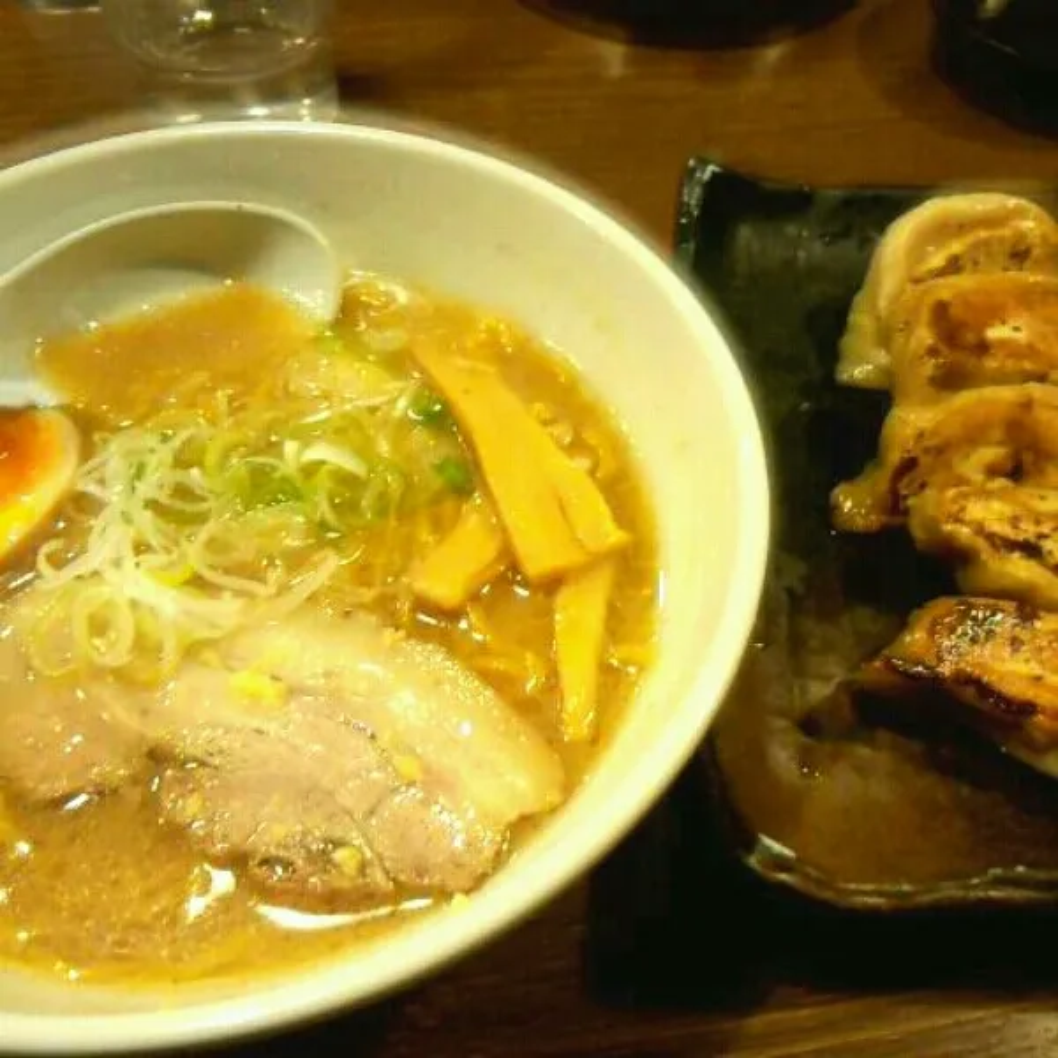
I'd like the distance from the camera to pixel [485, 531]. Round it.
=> 44cm
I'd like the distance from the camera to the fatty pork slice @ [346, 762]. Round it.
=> 40cm
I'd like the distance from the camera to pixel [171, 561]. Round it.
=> 43cm
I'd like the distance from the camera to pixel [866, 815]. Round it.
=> 46cm
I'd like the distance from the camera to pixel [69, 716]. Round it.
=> 41cm
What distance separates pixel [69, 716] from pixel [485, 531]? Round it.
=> 9cm
